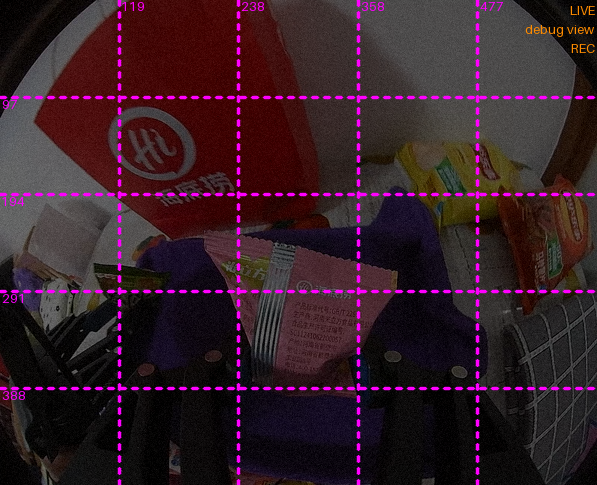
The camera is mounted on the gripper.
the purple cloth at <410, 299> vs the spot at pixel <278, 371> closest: spot at pixel <278, 371>
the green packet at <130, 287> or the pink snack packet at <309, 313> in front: pink snack packet
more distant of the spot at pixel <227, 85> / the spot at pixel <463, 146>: spot at pixel <463, 146>
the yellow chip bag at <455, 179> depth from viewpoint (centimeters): 18.3
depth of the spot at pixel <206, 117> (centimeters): 12.7
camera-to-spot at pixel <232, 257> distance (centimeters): 9.1
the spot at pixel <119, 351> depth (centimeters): 10.1
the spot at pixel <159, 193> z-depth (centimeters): 19.8
